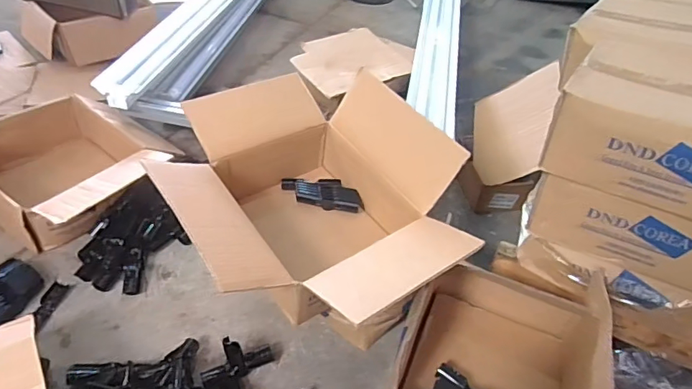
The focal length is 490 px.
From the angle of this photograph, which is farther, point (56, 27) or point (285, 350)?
point (56, 27)

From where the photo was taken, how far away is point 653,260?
0.755 metres

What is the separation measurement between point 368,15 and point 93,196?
1408mm

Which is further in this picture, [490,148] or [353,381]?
[490,148]

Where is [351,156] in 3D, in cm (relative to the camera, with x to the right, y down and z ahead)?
(1.2, -7.8, 100.5)

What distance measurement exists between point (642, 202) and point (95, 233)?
3.440ft

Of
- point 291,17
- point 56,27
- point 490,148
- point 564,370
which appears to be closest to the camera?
point 564,370

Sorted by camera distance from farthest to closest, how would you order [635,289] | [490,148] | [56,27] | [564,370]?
1. [56,27]
2. [490,148]
3. [564,370]
4. [635,289]

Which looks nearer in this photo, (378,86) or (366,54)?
(378,86)

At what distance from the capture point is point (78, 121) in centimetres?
128.3

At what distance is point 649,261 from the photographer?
29.98 inches

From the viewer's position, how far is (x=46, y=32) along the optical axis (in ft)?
5.008

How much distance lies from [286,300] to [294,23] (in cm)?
140.3

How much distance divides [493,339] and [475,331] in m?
0.037

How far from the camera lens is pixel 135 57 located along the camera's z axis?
49.92 inches

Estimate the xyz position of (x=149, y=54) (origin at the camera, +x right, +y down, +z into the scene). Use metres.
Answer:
(-0.516, -0.369, 1.287)

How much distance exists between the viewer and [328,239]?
98.3cm

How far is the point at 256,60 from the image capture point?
168.9 centimetres

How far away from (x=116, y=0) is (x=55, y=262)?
36.55 inches

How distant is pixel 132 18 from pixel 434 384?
4.711ft

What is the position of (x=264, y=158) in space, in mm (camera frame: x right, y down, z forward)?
(-164, -72, 984)

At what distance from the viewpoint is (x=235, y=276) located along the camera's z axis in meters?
0.678

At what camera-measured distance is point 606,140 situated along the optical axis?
0.676m
